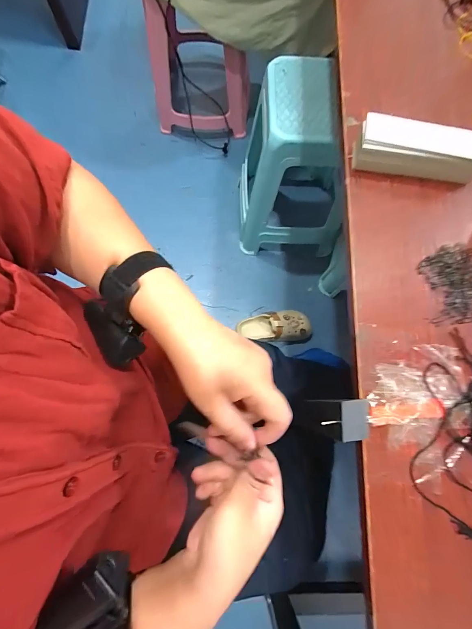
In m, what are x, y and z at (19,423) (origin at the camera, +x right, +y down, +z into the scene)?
(-0.126, 0.065, 0.173)

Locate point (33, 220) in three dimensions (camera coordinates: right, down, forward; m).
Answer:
(-0.151, -0.069, 0.232)

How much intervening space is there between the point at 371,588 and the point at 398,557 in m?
0.03

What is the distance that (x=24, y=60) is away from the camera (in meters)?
1.50

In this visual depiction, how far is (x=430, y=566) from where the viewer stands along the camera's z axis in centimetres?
21.4

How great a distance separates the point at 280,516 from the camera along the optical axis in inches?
9.61

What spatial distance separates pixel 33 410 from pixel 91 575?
0.13 metres

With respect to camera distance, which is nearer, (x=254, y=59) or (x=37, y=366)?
(x=37, y=366)

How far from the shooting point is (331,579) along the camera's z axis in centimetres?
81.9

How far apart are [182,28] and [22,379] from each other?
4.967 feet

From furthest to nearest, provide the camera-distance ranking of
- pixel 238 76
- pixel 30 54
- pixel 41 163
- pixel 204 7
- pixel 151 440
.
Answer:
pixel 30 54, pixel 238 76, pixel 204 7, pixel 151 440, pixel 41 163

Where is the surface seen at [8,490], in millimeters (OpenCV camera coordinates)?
(-125, 98, 160)

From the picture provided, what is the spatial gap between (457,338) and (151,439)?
327mm

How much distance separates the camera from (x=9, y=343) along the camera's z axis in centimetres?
17.6

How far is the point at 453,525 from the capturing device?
22.4cm

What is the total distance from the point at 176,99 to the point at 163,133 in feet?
0.54

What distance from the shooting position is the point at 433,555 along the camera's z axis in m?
0.22

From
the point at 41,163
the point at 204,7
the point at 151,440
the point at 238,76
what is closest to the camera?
the point at 41,163

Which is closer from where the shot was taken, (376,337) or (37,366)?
(37,366)

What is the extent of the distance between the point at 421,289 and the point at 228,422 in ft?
0.73

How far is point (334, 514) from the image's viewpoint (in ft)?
2.58

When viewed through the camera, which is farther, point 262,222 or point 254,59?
point 254,59

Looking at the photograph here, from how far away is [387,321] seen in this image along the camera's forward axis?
0.28m
